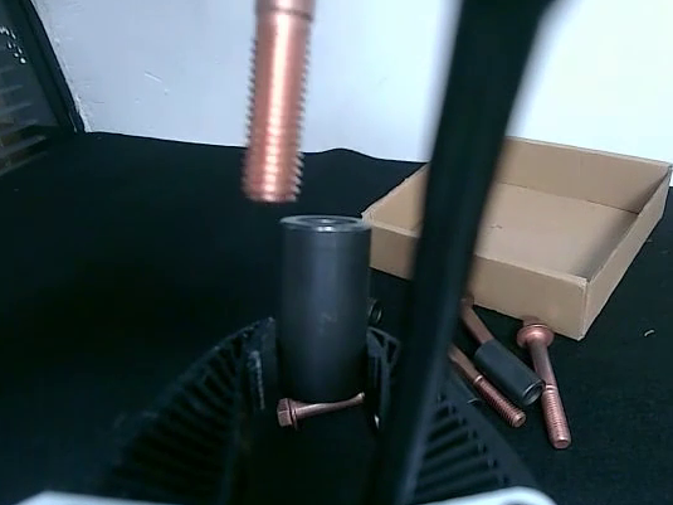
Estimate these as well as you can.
Who is nearer to the camera, the surface at (337, 360) or the surface at (76, 27)?
Answer: The nearer one is the surface at (337, 360).
Of the dark sleeve seen at (323, 282) and the surface at (629, 379), which one is farther from the camera?
Answer: Farther: the surface at (629, 379)
How far into the scene is the surface at (531, 285), counting from the camera in cm?
Answer: Depth: 29.0 cm.
